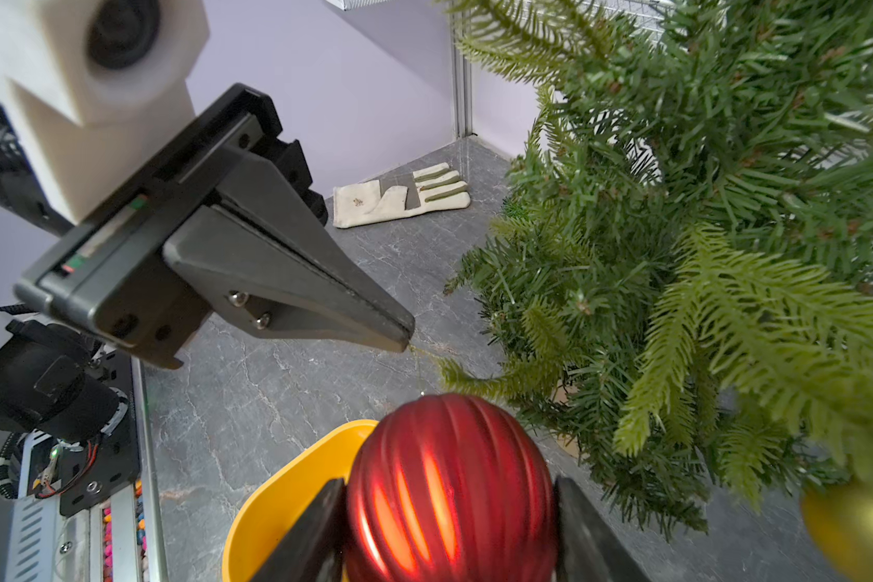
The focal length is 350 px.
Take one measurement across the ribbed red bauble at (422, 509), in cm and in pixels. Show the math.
Real size ≈ 4.7 cm
Edge pixels: (347, 509), (553, 509)
Size in pixels = 553 − 347 = 206 px
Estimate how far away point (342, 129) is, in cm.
68.9
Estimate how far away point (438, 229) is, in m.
0.619
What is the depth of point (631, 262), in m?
0.165
